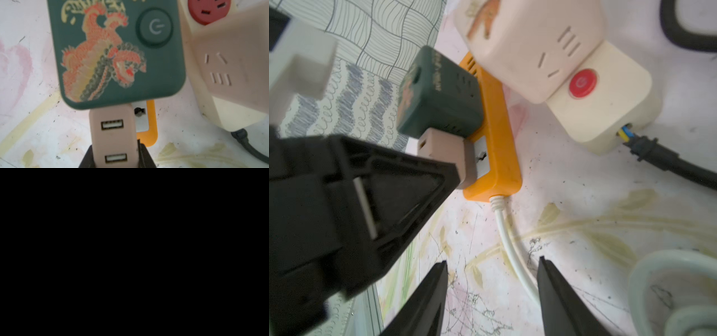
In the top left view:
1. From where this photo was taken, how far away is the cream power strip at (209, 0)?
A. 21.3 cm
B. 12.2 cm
B.
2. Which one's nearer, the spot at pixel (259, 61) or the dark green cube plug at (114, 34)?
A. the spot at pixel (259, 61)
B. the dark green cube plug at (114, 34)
B.
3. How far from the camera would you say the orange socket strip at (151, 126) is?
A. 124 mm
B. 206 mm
A.
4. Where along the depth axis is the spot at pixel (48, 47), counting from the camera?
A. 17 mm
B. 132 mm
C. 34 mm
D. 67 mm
B.
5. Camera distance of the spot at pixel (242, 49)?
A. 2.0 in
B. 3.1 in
B.
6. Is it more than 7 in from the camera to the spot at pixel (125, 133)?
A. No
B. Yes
A.
